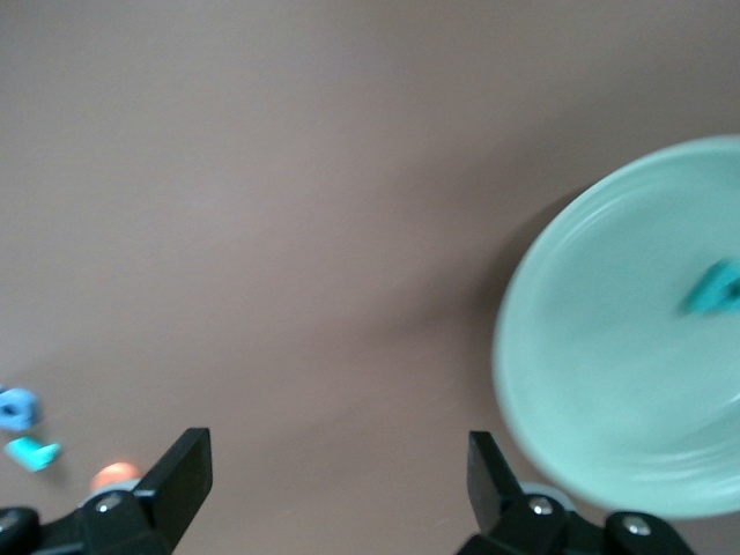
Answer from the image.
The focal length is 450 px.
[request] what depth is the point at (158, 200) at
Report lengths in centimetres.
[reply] I'd estimate 25.5 centimetres.
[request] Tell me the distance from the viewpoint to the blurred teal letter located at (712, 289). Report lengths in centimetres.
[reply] Estimated at 23.3 centimetres.
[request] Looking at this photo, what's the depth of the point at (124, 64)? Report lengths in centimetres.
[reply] Around 23.9 centimetres.
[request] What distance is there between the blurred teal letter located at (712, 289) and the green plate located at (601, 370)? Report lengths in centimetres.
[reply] It's about 7.0 centimetres.
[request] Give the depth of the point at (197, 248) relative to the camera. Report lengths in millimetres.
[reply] About 259 millimetres from the camera.
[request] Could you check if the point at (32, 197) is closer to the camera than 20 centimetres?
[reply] no
